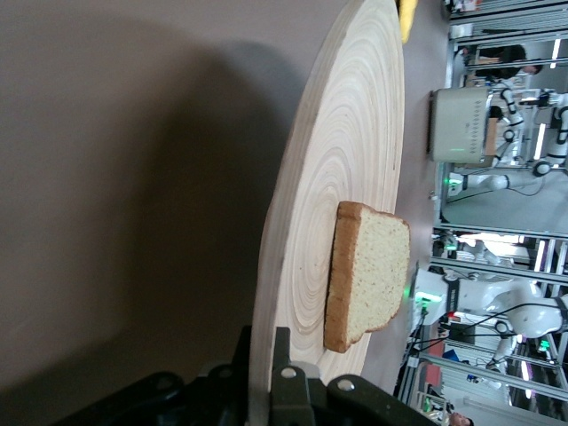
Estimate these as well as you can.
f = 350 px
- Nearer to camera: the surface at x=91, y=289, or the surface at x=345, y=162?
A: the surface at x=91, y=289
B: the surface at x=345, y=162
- A: the surface at x=91, y=289
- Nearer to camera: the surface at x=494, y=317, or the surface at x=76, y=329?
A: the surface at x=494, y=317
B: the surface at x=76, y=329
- B: the surface at x=76, y=329
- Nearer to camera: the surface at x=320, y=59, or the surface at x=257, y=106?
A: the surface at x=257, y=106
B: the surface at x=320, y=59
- B: the surface at x=320, y=59
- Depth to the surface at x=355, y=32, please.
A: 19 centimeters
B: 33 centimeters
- A: 19 centimeters
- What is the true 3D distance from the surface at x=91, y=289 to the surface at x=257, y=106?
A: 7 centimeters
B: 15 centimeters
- B: 15 centimeters
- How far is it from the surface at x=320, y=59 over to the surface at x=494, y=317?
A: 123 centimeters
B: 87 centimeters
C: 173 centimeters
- A: 123 centimeters
